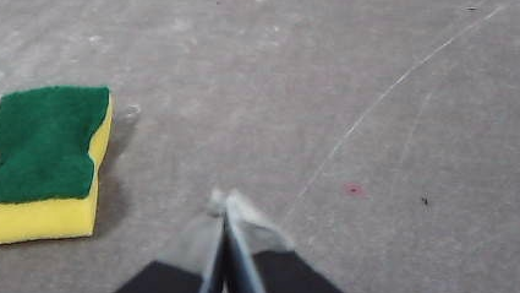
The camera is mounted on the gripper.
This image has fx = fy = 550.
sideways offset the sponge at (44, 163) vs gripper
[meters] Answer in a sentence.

The side-to-side move that centers the gripper on the sponge at (44, 163) is 0.094 m to the left.

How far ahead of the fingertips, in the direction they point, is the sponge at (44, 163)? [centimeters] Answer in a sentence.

Looking down the gripper's axis, the fingertips are behind the sponge at (44, 163) by 14.1 cm.

